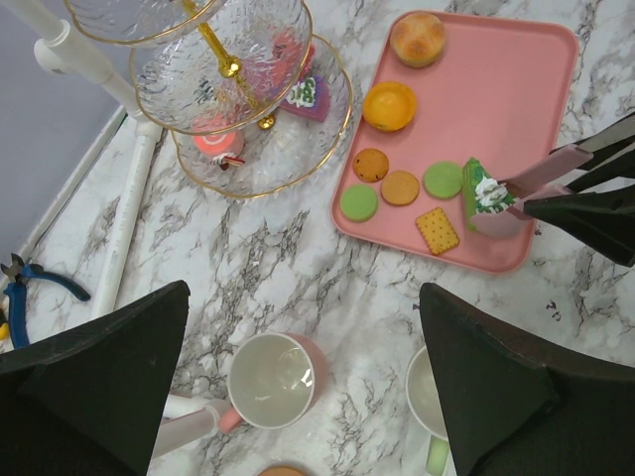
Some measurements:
(1) Sweeping a vertical line from the image's left edge toward its right, would it reach the purple slice at 306,94 before the yellow cracker?
Solution: yes
(2) Spin the picture a full turn in its own plane. Which side of the yellow cracker is the purple slice at 306,94 on then, left or right?
Solution: left
(3) Which of the pink cake or the green-and-white cake slice at 483,191 could be slid right, as the camera sees it, without getting any closer to the other?
Solution: the green-and-white cake slice
(4) In image pixels, stepping by dx = x of the green-and-white cake slice at 483,191 minus x of the pink cake moves you which way, right or left?
Solution: right
(5) Viewing this photo on a small screen that starts at the top and scrolls down, which of the purple slice at 306,94 or the green-and-white cake slice at 483,191 comes into view first?
Solution: the purple slice
